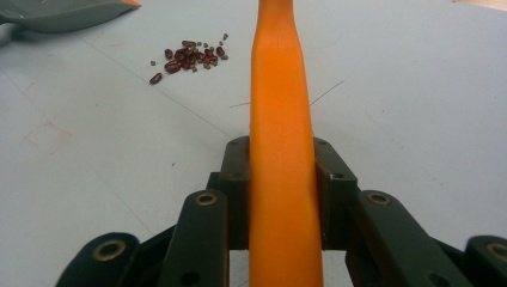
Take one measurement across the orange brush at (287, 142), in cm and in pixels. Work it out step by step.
Actual size ≈ 2.2 cm
Opposite edges: (249, 144), (312, 142)
Apparent size = √((312 − 249)² + (144 − 142)²) = 63 px
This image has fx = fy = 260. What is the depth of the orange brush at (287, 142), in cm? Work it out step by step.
Depth = focal length × actual size / apparent size = 260 × 2.2 / 63 = 9.1 cm
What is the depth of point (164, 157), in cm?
21.1
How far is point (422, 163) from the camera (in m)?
0.186
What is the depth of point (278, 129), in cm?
9.0
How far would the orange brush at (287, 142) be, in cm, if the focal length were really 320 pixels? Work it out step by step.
Depth = focal length × actual size / apparent size = 320 × 2.2 / 63 = 11.2 cm
